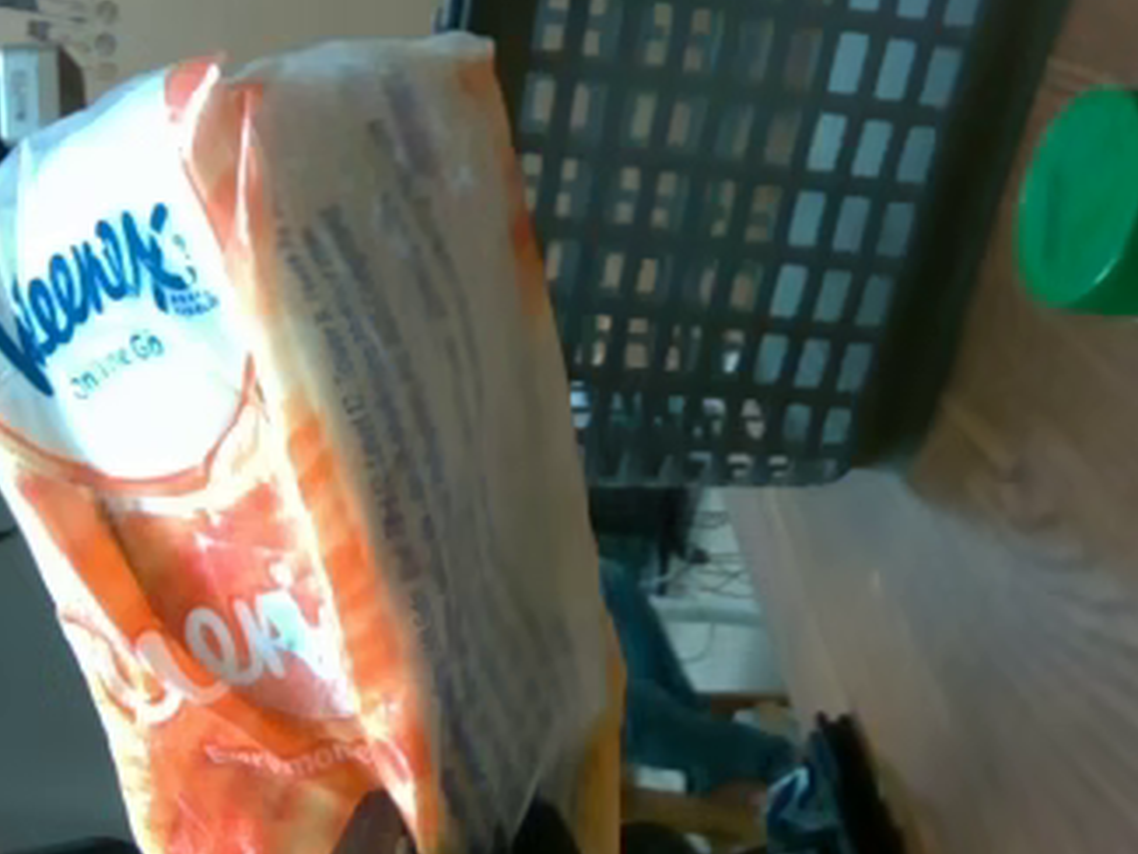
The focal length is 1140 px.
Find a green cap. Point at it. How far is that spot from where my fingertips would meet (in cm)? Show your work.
Where the fingertips would meet: pixel (474, 853), depth ≈ 9.5 cm
Green cap: pixel (1122, 201), depth ≈ 31.4 cm
Ahead = object depth − fingertip depth = 31.4 − 9.5 = 21.9 cm
Right of the fingertips ≈ 18.0 cm
Down from the fingertips ≈ -10.0 cm
Straight-line distance = √(ahead² + right² + down²) = √(21.9² + 18.0² + (-10.0)²) = 30.1 cm
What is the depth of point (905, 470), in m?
0.616
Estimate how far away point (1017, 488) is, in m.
0.502
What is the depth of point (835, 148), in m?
0.527
